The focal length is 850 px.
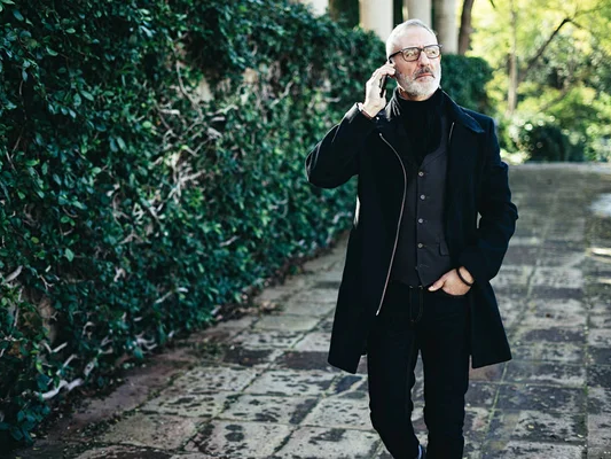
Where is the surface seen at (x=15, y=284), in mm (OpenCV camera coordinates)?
(-1484, 279, 4355)

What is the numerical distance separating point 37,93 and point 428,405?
2420mm

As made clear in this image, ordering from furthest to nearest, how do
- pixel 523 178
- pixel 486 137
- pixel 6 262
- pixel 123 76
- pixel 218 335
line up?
pixel 523 178 > pixel 218 335 > pixel 123 76 > pixel 6 262 > pixel 486 137

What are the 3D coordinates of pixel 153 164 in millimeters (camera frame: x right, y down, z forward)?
(-981, -417, 5472)

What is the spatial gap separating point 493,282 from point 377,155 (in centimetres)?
444

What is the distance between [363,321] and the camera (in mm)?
3235

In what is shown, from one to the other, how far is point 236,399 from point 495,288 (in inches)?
123

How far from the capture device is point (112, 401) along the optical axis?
4.97 m

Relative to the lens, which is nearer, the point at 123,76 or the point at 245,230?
the point at 123,76

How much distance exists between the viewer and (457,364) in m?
3.23

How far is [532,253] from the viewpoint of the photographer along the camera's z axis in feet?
28.1

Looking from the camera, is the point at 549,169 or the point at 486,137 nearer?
the point at 486,137

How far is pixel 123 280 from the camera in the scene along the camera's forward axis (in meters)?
5.29

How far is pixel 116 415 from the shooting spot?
4.73 metres

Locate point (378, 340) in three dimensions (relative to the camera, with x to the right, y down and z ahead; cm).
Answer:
(28, 42, 323)

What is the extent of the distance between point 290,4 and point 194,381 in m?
3.96

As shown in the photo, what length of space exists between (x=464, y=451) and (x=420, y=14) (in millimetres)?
10965

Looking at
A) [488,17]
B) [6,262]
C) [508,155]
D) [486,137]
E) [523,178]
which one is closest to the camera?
[486,137]

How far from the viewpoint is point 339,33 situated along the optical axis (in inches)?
351

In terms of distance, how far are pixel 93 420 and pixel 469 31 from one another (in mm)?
16124

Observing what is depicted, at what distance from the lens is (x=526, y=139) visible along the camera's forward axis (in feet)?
69.5

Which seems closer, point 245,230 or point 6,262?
point 6,262

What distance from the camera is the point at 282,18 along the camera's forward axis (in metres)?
7.55
